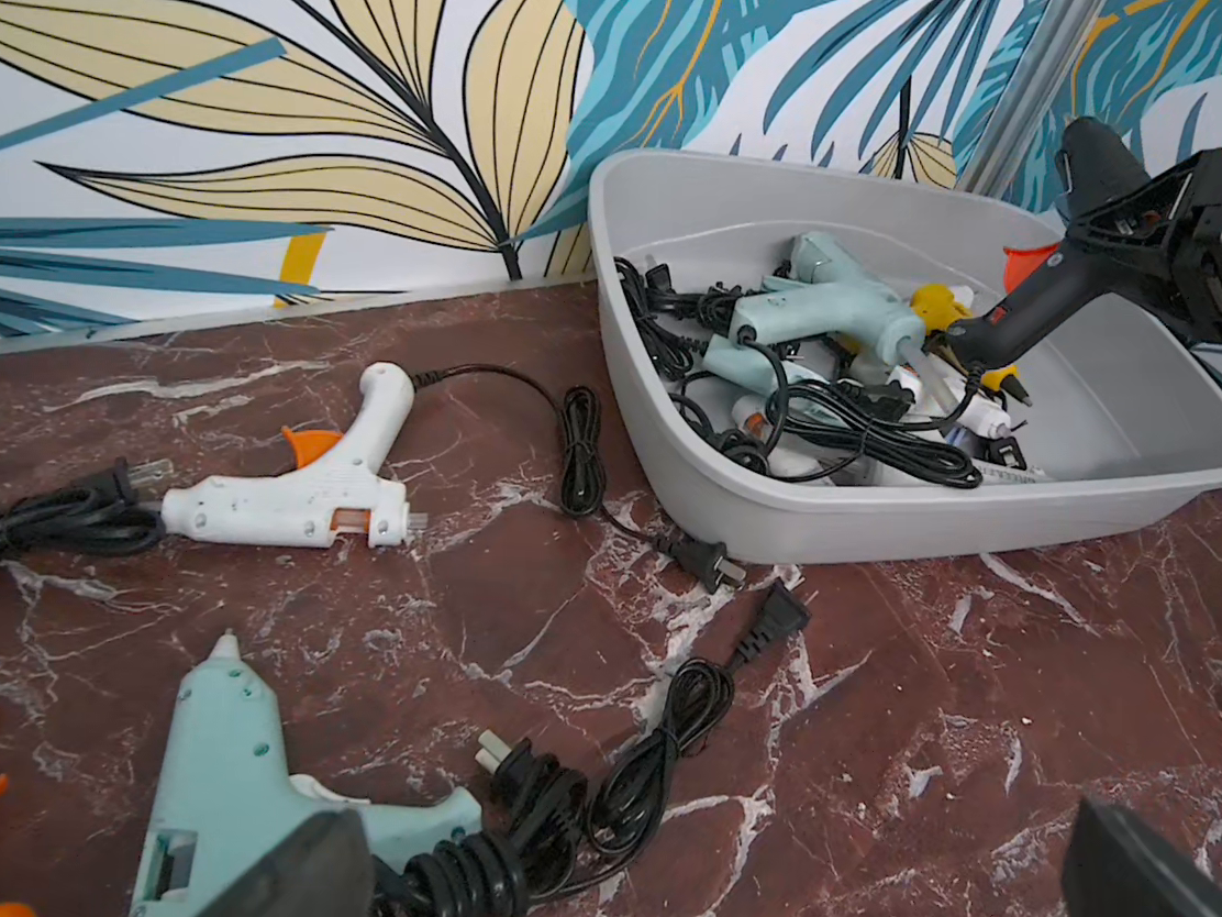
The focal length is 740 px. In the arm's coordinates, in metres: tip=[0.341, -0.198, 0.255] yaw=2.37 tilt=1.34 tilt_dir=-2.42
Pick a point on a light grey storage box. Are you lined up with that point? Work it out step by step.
Light grey storage box: pixel (919, 539)
Where the gripper would land, going straight down: below the image
Offset right in the image ≈ 0.188 m
Offset up in the image ≈ 0.251 m
Image right, in the arm's axes = (cos(yaw), sin(yaw)) = (cos(2.37), sin(2.37)) = (-0.717, 0.697)
Image up, in the arm's axes = (-sin(yaw), cos(yaw)) = (-0.697, -0.717)
Move = offset right * image right + offset up * image up = 0.188 * (-0.717, 0.697) + 0.251 * (-0.697, -0.717) = (-0.310, -0.049) m
Goal = tip + move = (0.341, -0.198) + (-0.310, -0.049) = (0.031, -0.247) m
Distance to move = sqrt((-0.310)^2 + (-0.049)^2) = 0.314 m
Lined up (within 0.02 m)? 0.314 >= 0.02, so no
